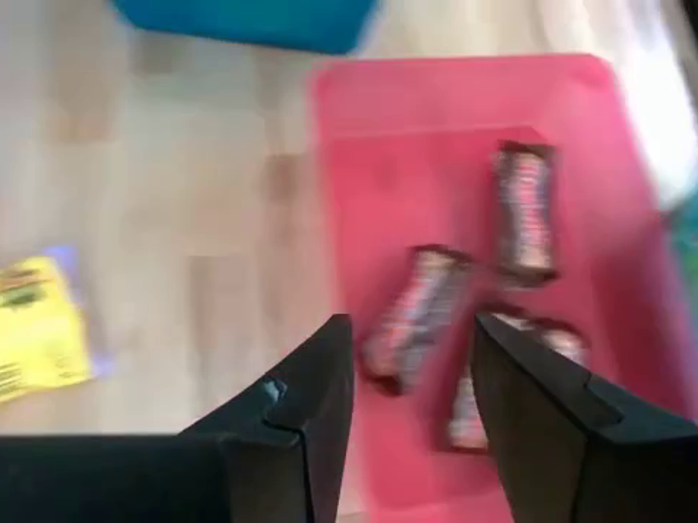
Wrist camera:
Q1. How far above or below the gripper's pointing line does the teal bin at [317, 26] sit in the in-hand camera? Round it.
A1. 9 centimetres up

Q2. If you want to line up with the teal bin at [317, 26], is it a left or a right move?
A2. left

Q3. Still short of the dark brown candy bar at [402, 340] after the jaws advance 30 centimetres straight ahead?
A3. no

Q4. How far vertically does the pink plastic bin at [415, 115] sit from the gripper's forward line, in the gripper's own frame? Round it.
A4. 4 centimetres up

Q5. Forward distance along the tool axis, fingertips to the pink plastic bin at [415, 115]? Round it.
A5. 23 centimetres

